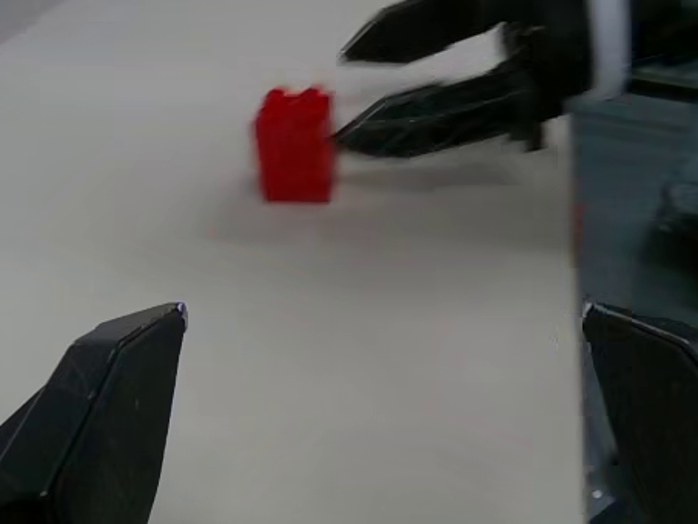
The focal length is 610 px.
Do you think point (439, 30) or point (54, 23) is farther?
point (54, 23)

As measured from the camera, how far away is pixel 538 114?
0.823 feet

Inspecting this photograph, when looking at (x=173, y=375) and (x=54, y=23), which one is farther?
(x=54, y=23)

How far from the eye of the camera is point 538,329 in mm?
211

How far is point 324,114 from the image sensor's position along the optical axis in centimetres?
24.9

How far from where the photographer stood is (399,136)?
25.9 cm

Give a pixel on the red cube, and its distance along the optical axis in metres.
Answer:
(293, 147), 0.254 metres

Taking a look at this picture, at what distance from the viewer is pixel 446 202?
0.871 ft

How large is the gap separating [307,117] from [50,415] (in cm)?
19.9

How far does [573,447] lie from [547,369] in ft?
0.095

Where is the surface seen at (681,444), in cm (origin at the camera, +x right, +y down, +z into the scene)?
(4.1, 2.3, 7.5)

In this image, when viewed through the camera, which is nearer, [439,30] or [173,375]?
[173,375]

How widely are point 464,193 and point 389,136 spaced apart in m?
0.042

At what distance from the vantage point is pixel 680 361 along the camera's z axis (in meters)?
0.077

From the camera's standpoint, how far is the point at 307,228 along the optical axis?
0.257m

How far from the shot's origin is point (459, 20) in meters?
0.299

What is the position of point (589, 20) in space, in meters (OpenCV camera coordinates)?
(0.091, -0.091, 0.234)

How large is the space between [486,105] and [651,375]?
184 millimetres
